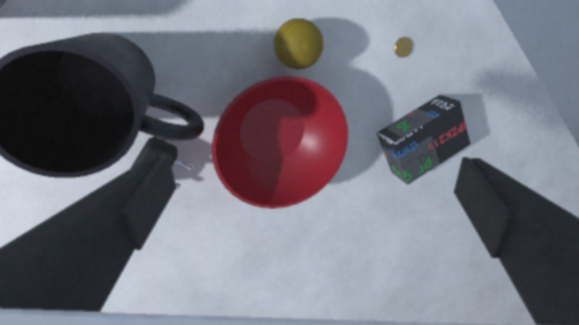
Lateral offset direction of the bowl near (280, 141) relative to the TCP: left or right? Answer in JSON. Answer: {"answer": "left"}
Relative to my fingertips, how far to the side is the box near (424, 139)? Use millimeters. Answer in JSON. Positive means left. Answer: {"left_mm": -109}
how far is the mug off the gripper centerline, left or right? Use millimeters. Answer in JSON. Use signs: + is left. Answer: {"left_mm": 170}
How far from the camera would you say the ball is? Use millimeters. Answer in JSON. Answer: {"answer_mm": 240}
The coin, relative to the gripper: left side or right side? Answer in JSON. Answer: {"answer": "right"}
